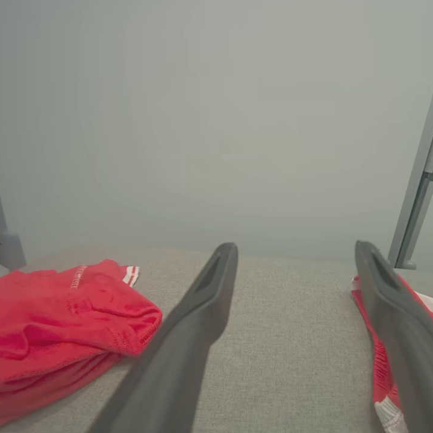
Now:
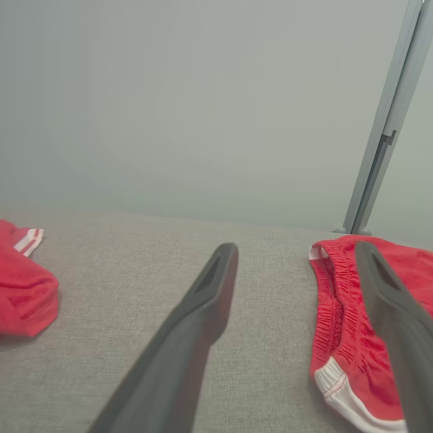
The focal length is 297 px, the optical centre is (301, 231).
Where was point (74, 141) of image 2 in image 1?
[149, 188]
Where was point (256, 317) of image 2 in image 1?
[325, 346]
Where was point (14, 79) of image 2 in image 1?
[104, 138]
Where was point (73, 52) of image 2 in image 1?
[153, 114]
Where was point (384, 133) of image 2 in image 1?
[425, 170]
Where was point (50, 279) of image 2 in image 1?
[155, 310]
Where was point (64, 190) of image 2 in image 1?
[138, 229]
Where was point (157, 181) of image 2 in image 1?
[217, 220]
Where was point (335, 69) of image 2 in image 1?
[377, 115]
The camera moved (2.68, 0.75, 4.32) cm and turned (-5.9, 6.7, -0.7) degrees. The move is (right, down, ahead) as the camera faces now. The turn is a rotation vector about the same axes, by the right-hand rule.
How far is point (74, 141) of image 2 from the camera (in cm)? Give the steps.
Same point in image 1: (149, 188)
Lens distortion: too large to triangulate
Estimated depth ≈ 56.6 cm
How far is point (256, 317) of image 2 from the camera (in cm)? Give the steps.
Same point in image 1: (325, 346)
Lens distortion: small
Corrected for the turn = (325, 346) rotated by (5.9, -6.7, 0.7) degrees = (289, 312)
Disparity in x = 289 - 256 = 33 px
Pixels from centre = 289 - 301 = -12 px
Depth = (focal length * move right - pixels from centre * move ahead) / disparity = (297 * 2.68 - (-12) * 4.32) / 33 = (795.96 - (-51.84)) / 33 = 847.8 / 33 = 25.7 cm
